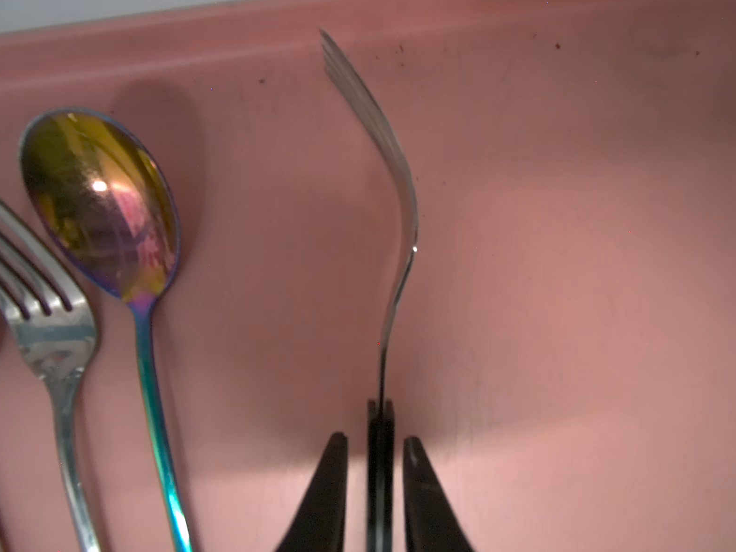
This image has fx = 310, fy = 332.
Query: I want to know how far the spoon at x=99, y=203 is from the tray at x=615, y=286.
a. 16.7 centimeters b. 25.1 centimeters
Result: a.
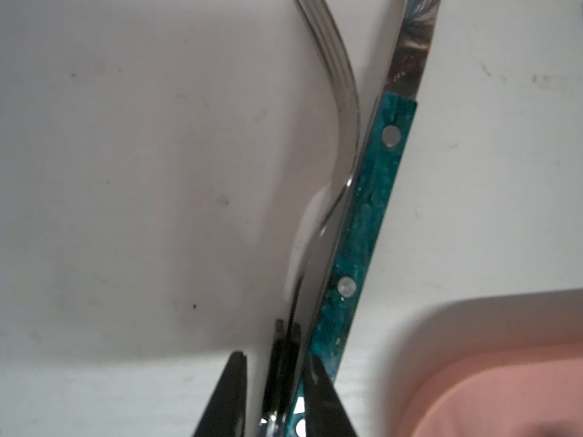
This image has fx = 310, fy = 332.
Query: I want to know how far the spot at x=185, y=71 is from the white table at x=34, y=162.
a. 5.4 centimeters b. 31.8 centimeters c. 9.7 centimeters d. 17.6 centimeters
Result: a.
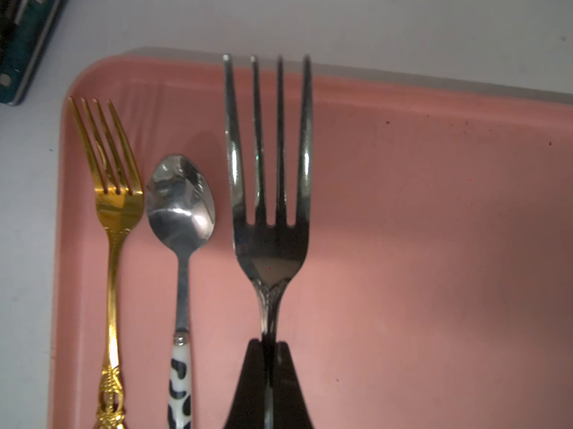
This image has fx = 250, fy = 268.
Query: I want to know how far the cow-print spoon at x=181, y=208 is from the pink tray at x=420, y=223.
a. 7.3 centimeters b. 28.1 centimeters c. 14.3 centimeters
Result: c.
